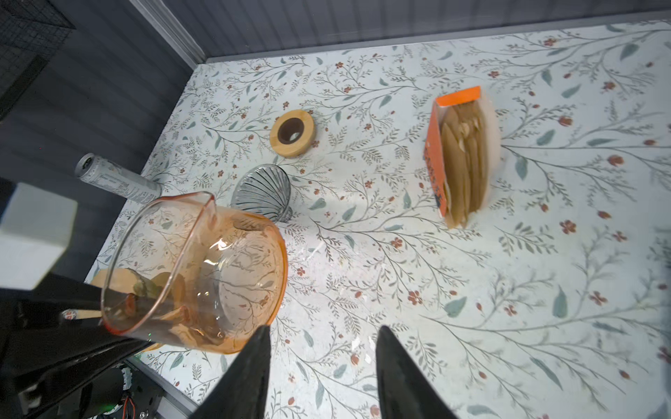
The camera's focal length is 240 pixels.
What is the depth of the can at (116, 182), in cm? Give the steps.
Real size ≈ 5.6 cm
Edge pixels: (113, 192), (123, 167)
Size in the image = √((123 − 113)² + (192 − 167)²) = 27 px
Distance = focal length × real size / size in the image = 240 × 5.6 / 27 = 49.8 cm
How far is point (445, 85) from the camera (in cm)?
42.5
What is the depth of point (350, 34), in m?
0.559
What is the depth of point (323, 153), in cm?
46.7
